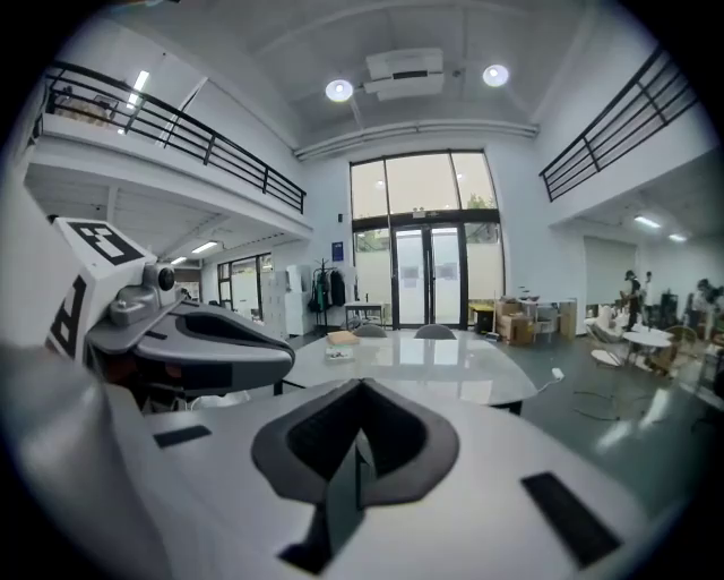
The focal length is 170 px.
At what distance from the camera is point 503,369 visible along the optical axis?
610 mm

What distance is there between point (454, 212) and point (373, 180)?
2.223 meters

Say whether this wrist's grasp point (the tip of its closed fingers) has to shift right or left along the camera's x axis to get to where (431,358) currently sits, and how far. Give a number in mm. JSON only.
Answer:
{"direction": "right", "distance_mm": 372}

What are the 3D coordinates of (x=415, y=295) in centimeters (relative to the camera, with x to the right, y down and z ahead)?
(126.9, 6.4, 404.2)

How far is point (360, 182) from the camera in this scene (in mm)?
4156

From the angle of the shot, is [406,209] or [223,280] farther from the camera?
[223,280]

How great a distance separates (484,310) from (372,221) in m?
3.382

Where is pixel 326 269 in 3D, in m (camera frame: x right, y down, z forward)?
(-0.912, -0.574, 4.103)

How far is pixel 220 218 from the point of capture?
2497mm

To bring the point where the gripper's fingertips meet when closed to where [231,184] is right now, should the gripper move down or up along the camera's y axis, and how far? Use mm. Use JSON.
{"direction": "up", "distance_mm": 1772}

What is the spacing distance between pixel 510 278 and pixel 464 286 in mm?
1082

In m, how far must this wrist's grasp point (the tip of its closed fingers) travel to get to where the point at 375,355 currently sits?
0.894

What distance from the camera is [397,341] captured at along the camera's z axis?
1162 millimetres

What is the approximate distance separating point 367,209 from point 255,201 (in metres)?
2.643

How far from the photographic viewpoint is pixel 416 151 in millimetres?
3719

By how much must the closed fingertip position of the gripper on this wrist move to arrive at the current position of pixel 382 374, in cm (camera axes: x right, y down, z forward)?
(9.4, 31.7, 61.8)

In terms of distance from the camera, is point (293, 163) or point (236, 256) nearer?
point (293, 163)

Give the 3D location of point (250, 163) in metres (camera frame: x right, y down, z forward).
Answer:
(-2.211, -2.522, 2.506)

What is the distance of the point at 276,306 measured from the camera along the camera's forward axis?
4192 mm

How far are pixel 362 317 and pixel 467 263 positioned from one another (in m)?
2.843

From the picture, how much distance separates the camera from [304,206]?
4301mm

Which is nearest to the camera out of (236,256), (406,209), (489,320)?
(489,320)

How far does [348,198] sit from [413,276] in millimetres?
2588

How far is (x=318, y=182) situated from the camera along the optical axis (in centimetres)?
416.8

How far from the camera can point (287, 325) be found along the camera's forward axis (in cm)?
407.2

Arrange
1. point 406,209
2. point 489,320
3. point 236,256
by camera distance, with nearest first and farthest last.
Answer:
point 489,320
point 406,209
point 236,256

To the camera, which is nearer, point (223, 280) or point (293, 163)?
point (293, 163)
